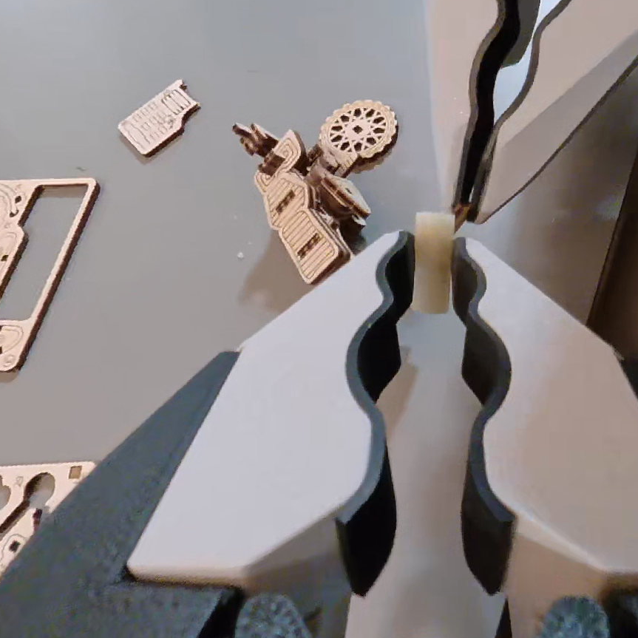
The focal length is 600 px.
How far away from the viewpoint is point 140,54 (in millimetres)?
324

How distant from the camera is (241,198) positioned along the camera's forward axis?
0.257 m

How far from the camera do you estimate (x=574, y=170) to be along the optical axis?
0.207 meters

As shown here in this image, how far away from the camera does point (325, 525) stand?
0.232ft
